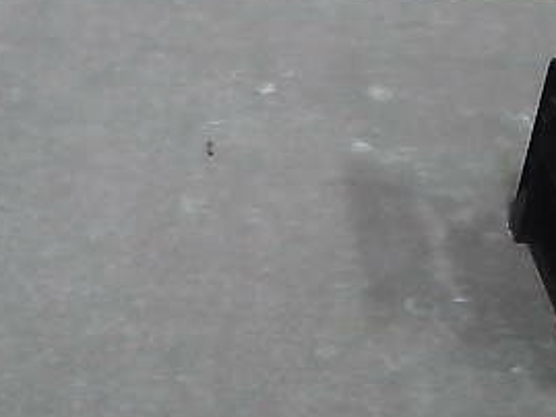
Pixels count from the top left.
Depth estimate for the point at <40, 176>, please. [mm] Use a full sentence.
The depth of the point at <40, 176> is 429 mm.

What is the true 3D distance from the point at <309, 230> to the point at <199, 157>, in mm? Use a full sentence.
Taking depth into account, the point at <309, 230> and the point at <199, 157> are 81 mm apart.

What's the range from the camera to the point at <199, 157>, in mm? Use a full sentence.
The point at <199, 157> lies at roughly 457 mm from the camera.

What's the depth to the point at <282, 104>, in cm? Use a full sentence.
Along the camera's viewing axis, the point at <282, 104> is 52.1 cm out.

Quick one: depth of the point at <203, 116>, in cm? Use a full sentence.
Looking through the camera, the point at <203, 116> is about 49.8 cm away.

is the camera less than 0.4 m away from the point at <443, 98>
No.

